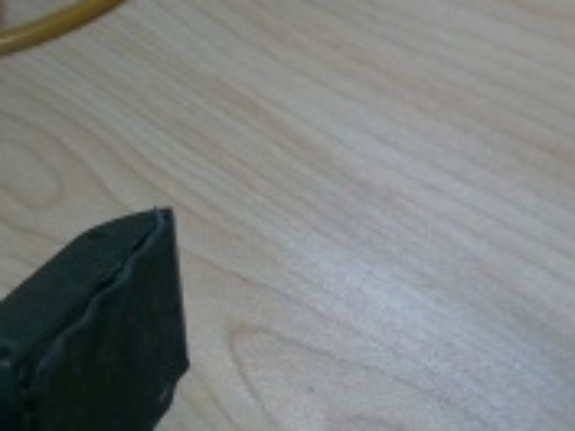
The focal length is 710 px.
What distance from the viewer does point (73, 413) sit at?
7.3cm

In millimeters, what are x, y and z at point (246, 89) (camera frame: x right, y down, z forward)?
(-9, -30, 175)

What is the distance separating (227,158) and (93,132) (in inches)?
1.33

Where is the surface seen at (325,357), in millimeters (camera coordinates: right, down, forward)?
(8, 28, 144)

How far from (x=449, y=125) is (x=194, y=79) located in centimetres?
6.3

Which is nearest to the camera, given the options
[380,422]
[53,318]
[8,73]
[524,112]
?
[53,318]

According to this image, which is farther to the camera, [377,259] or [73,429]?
[377,259]

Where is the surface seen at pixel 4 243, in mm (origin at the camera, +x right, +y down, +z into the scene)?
(-61, 6, 169)

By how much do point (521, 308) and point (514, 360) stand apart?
11 mm

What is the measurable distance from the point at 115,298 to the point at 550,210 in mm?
100

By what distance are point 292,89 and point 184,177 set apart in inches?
1.30

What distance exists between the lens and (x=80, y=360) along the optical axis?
0.07 meters

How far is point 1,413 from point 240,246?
0.09 metres

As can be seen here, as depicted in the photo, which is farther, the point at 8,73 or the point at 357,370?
the point at 8,73

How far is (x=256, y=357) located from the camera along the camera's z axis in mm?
146

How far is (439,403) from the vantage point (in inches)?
5.33

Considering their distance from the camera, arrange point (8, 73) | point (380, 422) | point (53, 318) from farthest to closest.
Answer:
point (8, 73) → point (380, 422) → point (53, 318)

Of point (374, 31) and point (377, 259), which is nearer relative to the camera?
point (377, 259)

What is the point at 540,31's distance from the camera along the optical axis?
16.7 centimetres

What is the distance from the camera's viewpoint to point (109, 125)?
0.18 meters

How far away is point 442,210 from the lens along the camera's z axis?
15.2 centimetres

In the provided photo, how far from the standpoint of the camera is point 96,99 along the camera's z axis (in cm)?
18.1

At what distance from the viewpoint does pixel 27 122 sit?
18.2cm
